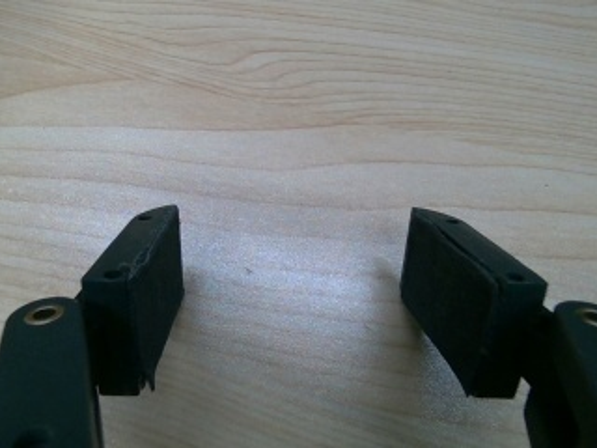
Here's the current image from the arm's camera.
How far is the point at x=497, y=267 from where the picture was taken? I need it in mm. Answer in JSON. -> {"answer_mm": 67}
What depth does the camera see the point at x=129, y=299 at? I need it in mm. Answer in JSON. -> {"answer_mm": 63}
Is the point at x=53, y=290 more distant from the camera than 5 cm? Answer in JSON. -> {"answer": true}
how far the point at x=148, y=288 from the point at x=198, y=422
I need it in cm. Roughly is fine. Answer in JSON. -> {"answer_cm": 4}
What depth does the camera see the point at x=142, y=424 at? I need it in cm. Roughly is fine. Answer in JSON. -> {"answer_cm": 9}
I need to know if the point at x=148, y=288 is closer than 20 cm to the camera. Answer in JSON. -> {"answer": true}
